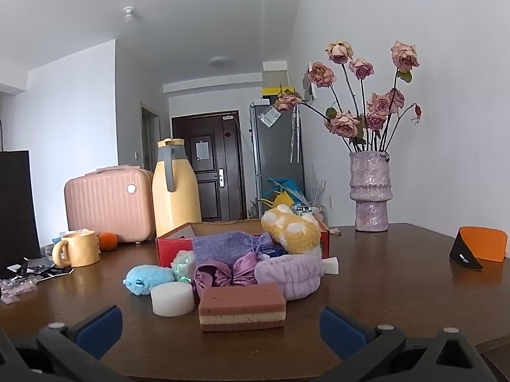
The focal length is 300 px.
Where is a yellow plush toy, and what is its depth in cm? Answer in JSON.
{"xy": [297, 233], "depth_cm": 44.3}
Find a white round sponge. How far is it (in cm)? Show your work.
Position in the image: (172, 299)
Edge pixels: (152, 302), (193, 296)
Apparent size = √((193 - 152)² + (302 - 296)²) = 41 px
True size ≈ 5.7 cm
Distance = focal length · true size / apparent size = 300 · 5.7 / 41 = 41.7 cm
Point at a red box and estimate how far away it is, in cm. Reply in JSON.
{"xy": [177, 240], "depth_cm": 57.9}
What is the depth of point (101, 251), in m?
0.868
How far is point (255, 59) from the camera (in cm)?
382.2
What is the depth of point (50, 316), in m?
0.401
